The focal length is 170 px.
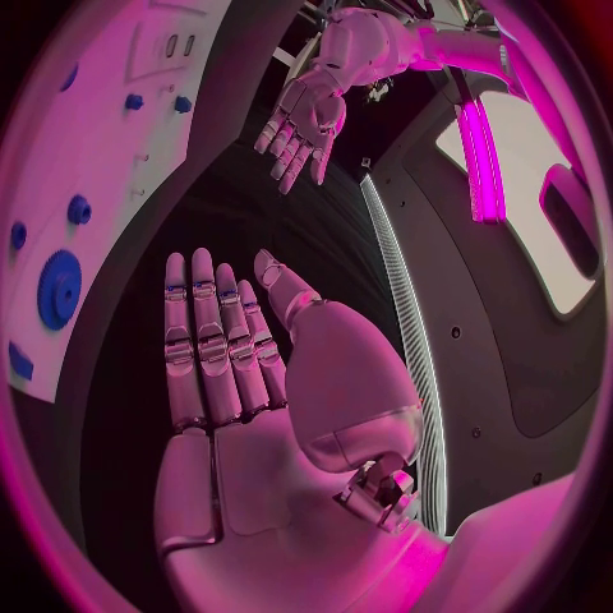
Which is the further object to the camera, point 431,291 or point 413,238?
point 413,238

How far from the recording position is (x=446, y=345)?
968mm

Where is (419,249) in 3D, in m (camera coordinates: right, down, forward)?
(1.103, -0.425, 1.357)

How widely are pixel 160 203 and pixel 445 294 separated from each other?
64.06 inches

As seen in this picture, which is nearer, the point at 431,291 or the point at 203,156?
the point at 203,156

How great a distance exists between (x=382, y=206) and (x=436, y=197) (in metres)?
0.712

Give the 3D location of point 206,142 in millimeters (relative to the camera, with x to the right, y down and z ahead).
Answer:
(-241, -333, 320)

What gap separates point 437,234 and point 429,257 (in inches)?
8.11

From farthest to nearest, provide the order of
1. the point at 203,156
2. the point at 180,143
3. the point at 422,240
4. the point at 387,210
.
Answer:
the point at 387,210, the point at 422,240, the point at 203,156, the point at 180,143

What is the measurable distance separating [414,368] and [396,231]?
1206 mm

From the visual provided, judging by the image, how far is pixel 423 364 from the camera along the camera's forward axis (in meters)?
1.008

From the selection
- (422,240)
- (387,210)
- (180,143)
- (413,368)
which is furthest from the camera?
(387,210)

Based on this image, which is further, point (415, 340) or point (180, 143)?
point (415, 340)

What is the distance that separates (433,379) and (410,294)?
1.973ft

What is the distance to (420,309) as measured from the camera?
1.210 meters

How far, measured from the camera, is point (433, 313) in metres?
1.114

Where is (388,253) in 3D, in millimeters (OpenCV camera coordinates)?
(906, -440, 1622)

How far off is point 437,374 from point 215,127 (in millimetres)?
1544

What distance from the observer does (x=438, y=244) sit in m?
1.199

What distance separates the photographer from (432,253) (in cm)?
123.9

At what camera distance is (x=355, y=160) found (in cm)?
219.5

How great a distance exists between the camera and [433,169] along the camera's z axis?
1.367m

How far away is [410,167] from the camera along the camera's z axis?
1650 millimetres
